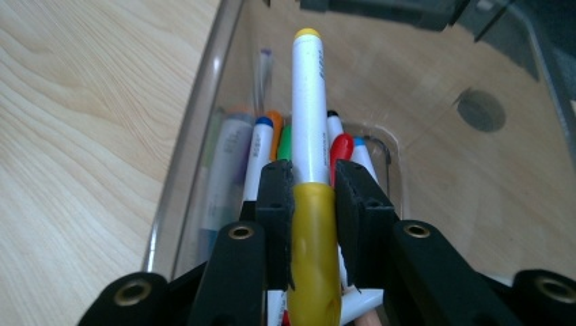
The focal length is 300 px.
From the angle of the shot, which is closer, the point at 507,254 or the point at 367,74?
the point at 507,254

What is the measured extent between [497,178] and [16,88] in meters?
0.429

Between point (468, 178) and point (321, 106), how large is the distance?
20.2cm

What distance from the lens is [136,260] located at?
0.688 feet

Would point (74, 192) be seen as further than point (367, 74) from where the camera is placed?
No

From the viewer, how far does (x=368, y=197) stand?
0.076m

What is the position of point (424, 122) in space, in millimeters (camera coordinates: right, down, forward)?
(129, -38, 277)

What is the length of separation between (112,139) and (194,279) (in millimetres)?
222

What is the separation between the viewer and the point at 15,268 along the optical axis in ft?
0.659

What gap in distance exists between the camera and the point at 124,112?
10.00 inches

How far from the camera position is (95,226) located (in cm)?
21.6

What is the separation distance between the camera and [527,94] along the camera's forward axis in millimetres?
304

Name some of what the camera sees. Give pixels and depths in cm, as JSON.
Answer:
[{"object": "bin", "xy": [205, 129], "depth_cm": 11.2}, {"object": "marker", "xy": [310, 114], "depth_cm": 11.7}]

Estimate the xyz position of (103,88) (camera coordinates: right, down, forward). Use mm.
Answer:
(-163, -66, 261)

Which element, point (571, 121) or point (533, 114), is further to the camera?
point (533, 114)

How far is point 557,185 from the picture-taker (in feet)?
0.867

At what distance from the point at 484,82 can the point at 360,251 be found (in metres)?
0.315

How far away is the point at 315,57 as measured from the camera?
0.143m
